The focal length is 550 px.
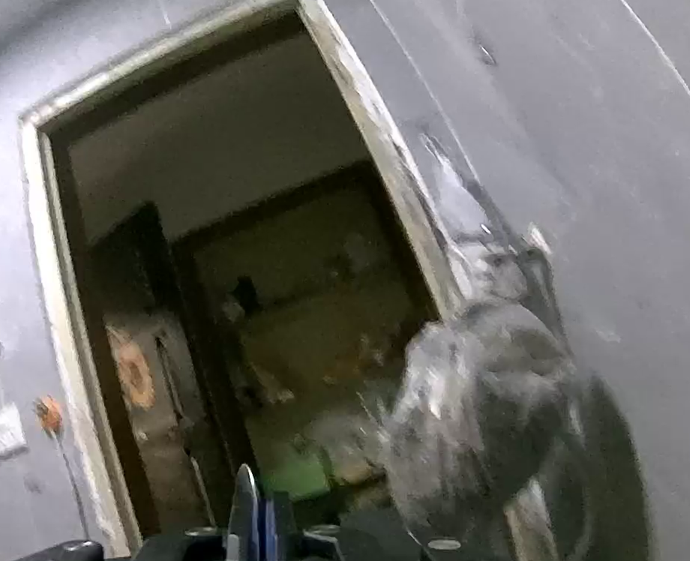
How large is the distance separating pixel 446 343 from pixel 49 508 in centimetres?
82.8

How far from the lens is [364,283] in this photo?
2239 mm

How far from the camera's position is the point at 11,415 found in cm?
97.5

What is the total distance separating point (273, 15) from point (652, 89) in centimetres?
102.9

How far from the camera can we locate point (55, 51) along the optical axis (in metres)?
1.211

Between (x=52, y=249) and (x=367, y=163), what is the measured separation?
147.5 cm

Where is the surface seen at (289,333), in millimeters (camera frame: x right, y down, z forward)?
(-226, 214, 2244)

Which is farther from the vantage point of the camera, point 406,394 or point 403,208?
point 403,208

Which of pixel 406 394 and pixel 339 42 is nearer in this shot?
pixel 406 394

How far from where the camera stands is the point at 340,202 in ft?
7.702

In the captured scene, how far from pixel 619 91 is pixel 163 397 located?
5.520ft

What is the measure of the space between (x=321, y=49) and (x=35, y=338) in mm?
853

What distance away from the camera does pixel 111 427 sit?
3.328ft

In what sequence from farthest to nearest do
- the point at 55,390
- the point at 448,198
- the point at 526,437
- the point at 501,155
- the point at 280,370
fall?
the point at 280,370 → the point at 55,390 → the point at 448,198 → the point at 501,155 → the point at 526,437

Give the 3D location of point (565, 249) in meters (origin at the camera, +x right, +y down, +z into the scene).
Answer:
(0.276, -0.045, 0.657)

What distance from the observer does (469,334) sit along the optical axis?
63.1cm

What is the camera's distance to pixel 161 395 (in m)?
1.760

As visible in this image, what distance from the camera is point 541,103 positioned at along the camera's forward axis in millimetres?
559

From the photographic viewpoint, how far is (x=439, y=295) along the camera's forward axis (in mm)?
947

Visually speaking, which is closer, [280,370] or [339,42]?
[339,42]

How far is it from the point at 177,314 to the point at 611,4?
1692 mm

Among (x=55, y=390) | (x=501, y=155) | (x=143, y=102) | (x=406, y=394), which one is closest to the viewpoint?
(x=406, y=394)

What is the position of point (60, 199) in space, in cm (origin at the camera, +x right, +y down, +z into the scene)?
(-65.3, -21.0, 117.7)
